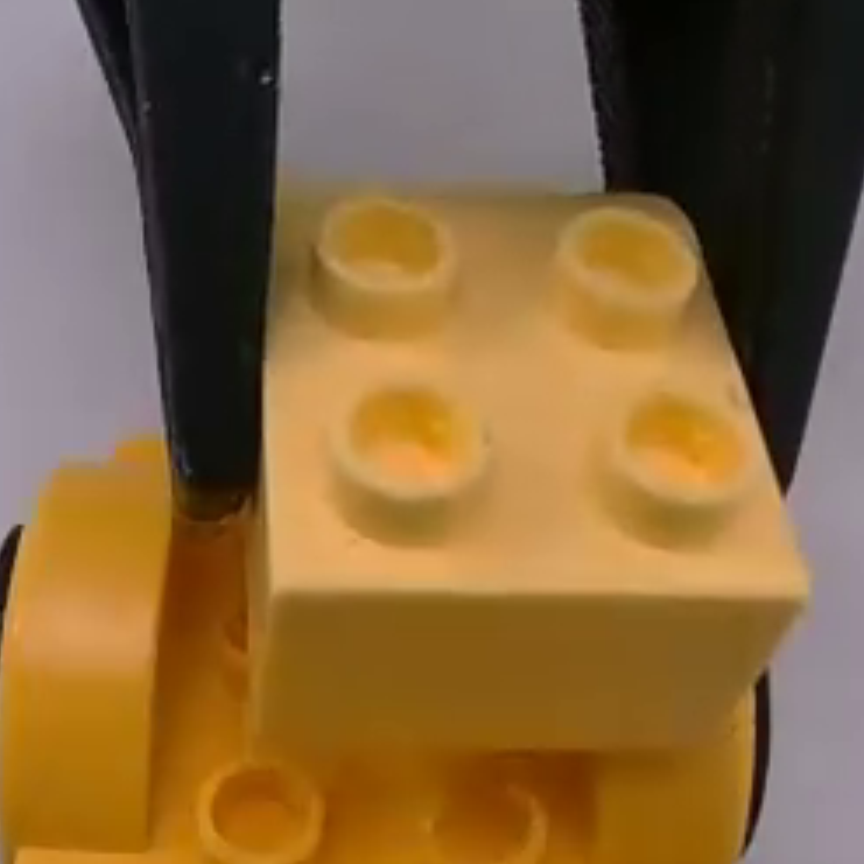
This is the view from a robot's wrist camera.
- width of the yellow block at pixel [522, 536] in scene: 31 mm.
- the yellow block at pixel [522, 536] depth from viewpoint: 84 mm.
